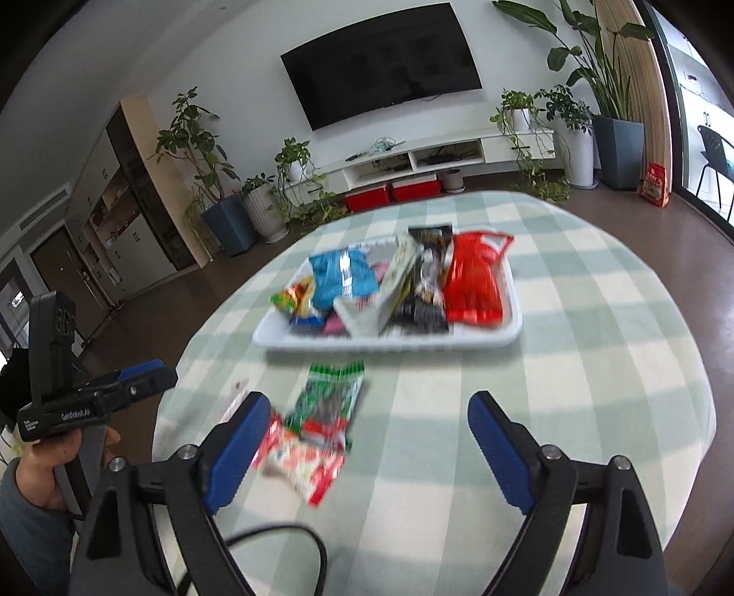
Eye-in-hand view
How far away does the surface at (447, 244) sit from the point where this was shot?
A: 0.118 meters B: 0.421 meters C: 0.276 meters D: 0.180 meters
C

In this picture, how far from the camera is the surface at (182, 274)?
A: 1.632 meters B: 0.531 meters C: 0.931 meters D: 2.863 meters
D

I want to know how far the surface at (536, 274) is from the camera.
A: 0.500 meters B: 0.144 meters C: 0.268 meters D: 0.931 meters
C

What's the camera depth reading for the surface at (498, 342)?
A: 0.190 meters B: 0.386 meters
A

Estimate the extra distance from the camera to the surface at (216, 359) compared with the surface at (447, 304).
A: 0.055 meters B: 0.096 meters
B

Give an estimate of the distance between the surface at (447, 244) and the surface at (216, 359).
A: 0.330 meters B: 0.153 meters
A

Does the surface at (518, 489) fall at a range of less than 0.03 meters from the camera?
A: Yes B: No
B

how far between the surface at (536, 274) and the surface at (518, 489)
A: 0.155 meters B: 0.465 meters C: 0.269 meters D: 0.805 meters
C

